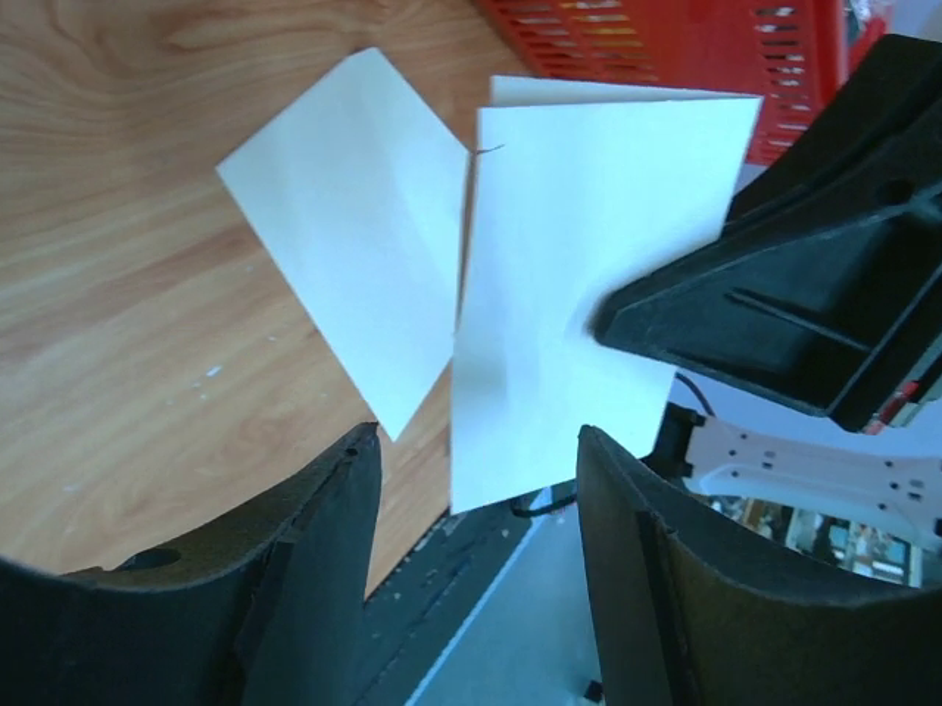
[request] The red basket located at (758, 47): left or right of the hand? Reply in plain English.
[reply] Should be right.
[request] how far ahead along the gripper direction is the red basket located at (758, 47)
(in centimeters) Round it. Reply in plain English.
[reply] It's 31 cm.
